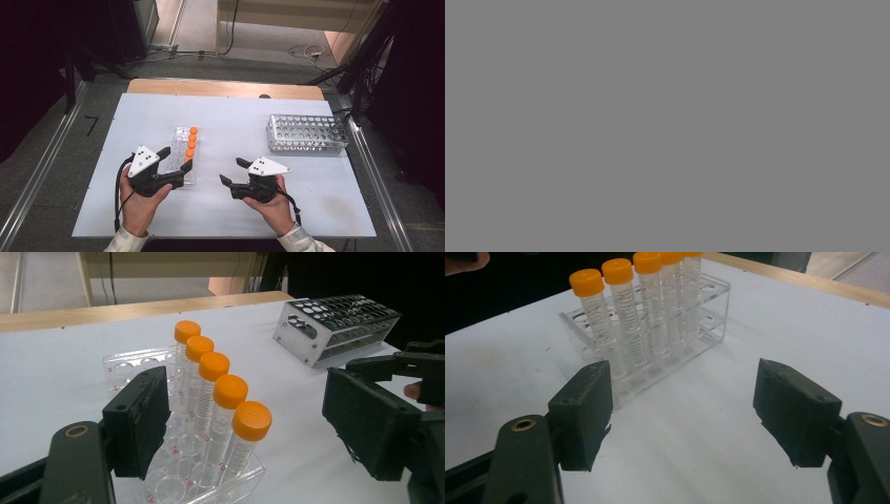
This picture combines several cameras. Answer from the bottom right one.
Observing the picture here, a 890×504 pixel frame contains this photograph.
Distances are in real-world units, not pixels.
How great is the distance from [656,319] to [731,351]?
11.0 cm

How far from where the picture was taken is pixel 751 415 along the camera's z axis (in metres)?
0.207

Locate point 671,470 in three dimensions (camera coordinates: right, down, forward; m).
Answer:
(0.003, 0.071, 0.177)

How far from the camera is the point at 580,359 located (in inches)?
10.93

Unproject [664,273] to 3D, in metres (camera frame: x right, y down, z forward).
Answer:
(-0.002, -0.085, 0.186)

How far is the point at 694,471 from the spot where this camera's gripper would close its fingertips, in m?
0.091

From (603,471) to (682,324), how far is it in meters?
0.152

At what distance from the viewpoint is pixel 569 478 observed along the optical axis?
7.01 inches

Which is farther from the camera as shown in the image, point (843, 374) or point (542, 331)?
point (542, 331)

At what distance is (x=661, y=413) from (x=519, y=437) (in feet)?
0.516

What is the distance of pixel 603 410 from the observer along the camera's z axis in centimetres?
9.1

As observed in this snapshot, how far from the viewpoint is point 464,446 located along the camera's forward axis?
20.5 cm

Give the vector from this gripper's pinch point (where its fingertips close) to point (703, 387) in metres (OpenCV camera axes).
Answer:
(0.028, 0.004, 0.120)

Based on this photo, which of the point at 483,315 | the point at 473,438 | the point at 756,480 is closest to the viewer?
the point at 756,480

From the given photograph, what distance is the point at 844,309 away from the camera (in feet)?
1.025

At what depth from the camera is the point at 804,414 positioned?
0.228 ft

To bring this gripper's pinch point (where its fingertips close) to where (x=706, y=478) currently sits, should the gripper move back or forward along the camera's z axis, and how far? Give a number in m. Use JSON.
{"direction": "forward", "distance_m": 0.058}

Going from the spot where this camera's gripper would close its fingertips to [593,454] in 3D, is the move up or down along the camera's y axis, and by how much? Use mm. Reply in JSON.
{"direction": "down", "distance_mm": 21}

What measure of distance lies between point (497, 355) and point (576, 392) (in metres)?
0.292

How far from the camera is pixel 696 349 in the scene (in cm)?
27.2

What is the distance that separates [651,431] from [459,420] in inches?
7.62

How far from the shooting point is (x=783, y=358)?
25.5 centimetres

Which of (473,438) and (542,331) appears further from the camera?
(542,331)

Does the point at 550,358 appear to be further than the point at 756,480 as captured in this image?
Yes

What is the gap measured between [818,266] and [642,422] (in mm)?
2476

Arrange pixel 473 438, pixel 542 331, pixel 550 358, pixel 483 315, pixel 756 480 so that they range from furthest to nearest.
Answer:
pixel 483 315 > pixel 542 331 > pixel 550 358 > pixel 473 438 > pixel 756 480

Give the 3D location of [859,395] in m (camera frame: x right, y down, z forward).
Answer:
(0.181, 0.016, 0.212)
